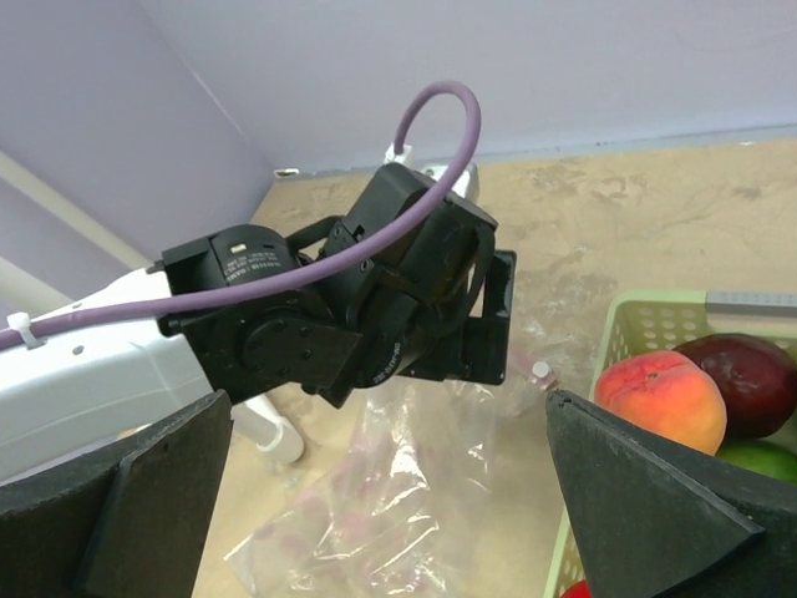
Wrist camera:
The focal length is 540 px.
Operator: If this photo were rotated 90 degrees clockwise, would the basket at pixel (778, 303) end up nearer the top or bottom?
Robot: Bottom
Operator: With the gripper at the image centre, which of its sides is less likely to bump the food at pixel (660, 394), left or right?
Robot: Left
